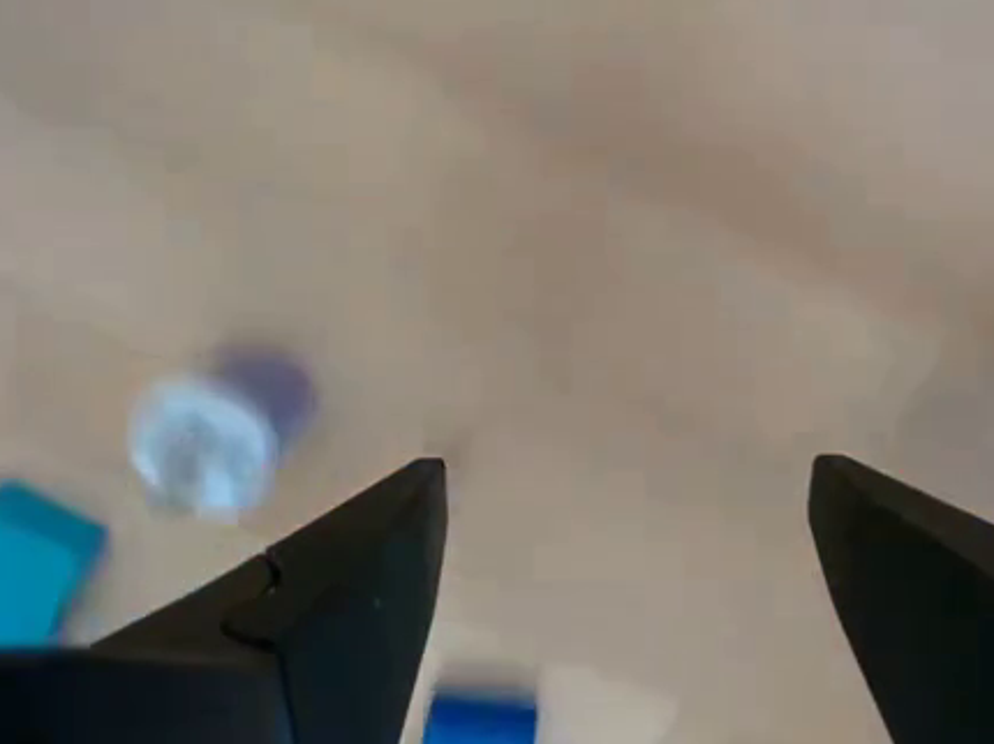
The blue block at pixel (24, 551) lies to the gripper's left.
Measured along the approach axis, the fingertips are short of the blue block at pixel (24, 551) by 8.7 cm.
